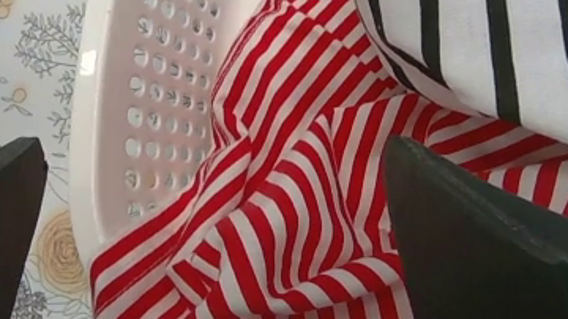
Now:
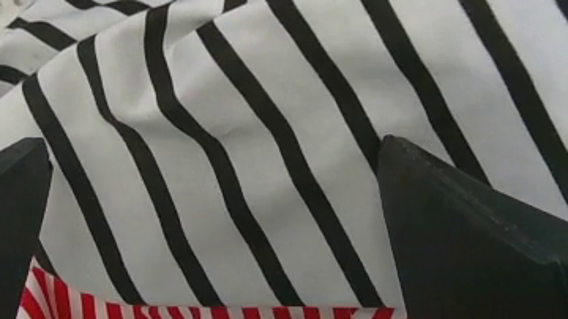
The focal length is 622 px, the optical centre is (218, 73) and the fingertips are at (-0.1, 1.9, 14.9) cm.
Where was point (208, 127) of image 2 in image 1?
out of view
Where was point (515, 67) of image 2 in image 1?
out of view
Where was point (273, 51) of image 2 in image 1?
out of view
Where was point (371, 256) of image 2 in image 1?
out of view
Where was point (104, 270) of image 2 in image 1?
[491, 70]
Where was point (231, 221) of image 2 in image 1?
out of view
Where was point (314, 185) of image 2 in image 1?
out of view
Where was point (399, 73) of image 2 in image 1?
out of view
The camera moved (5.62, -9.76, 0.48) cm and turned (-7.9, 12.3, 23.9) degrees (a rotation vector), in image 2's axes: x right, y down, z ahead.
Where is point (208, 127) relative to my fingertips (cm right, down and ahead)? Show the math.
Same point in image 1: out of view, so can't triangulate
Estimated depth ≈ 15.1 cm
Right of the camera = (x - centre x) * depth / focal length = (208 - 218) * 15.1 / 622 = -0.2 cm
Down from the camera = (y - centre y) * depth / focal length = (127 - 73) * 15.1 / 622 = 1.3 cm
From the fingertips = (right, down, depth) - fingertips = (-0.2, 1.3, 15.1) - (-0.1, 1.9, 14.9) = (-0.1, -0.6, 0.2) cm
If I closed now, would that point be between the fingertips? maybe
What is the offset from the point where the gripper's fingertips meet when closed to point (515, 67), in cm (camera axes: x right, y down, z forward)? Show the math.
Same point in image 1: out of view, so can't triangulate
Estimated depth ≈ 13.3 cm
Right of the camera = (x - centre x) * depth / focal length = (515 - 218) * 13.3 / 622 = 6.4 cm
Down from the camera = (y - centre y) * depth / focal length = (67 - 73) * 13.3 / 622 = -0.1 cm
From the fingertips = (right, down, depth) - fingertips = (6.4, -0.1, 13.3) - (-0.1, 1.9, 14.9) = (6.5, -2.0, -1.6) cm
If I closed now, would that point be between the fingertips? no
